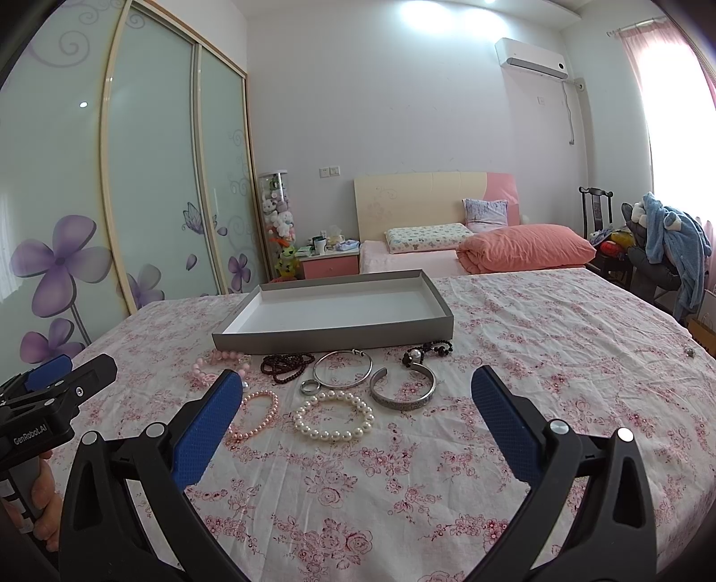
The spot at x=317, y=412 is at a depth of 0.8 ft.
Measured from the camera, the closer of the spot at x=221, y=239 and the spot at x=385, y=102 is the spot at x=221, y=239.
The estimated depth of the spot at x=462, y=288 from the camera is 1.6 ft.
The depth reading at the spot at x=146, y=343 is 1.3 ft.
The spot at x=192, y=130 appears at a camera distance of 4.2 ft.
